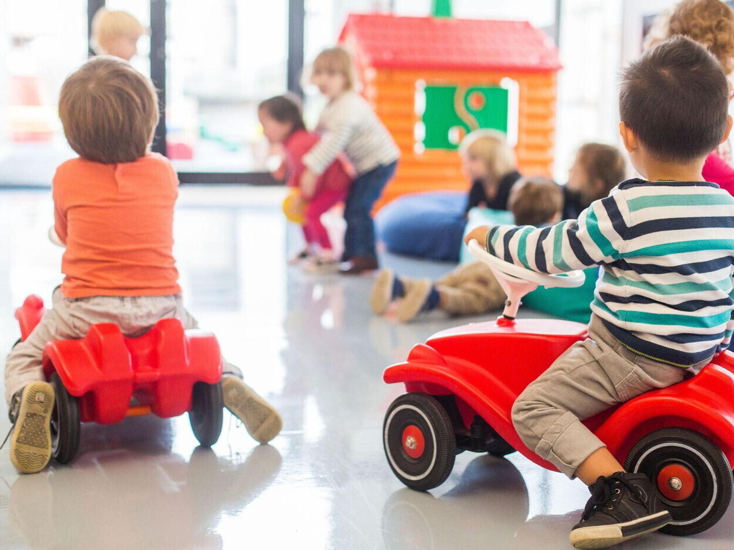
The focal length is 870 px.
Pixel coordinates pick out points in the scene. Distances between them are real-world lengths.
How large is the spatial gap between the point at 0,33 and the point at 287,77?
2121 millimetres

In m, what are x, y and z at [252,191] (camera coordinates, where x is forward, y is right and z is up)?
(6.79, -0.89, 0.65)

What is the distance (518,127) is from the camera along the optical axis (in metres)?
5.53

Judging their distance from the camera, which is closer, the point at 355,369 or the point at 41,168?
the point at 355,369

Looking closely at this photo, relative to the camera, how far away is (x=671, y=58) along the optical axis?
1.36 metres

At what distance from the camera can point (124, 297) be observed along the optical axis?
1.72 metres

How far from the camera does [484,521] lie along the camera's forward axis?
1422 mm

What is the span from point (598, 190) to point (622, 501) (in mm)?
1831

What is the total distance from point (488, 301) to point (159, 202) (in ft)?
4.76

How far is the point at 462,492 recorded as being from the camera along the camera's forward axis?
1533mm

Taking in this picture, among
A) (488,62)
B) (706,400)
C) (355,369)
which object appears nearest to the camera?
(706,400)

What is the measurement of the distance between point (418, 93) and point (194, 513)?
4213mm

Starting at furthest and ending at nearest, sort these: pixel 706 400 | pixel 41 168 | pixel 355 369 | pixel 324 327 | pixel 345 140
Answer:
pixel 41 168 > pixel 345 140 > pixel 324 327 > pixel 355 369 > pixel 706 400

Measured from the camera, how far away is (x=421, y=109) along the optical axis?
5345mm

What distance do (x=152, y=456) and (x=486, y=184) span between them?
256 cm

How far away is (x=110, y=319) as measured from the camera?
5.60 feet

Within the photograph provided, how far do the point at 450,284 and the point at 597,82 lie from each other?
3.95 m

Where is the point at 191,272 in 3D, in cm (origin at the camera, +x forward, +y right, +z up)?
(360, -72, 1)

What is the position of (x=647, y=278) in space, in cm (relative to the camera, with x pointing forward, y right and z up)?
(134, 43, -1)

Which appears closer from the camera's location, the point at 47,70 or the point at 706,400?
the point at 706,400

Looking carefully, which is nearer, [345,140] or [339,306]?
[339,306]

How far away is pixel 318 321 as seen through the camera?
2.84m

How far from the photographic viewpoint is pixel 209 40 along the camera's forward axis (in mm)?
6921
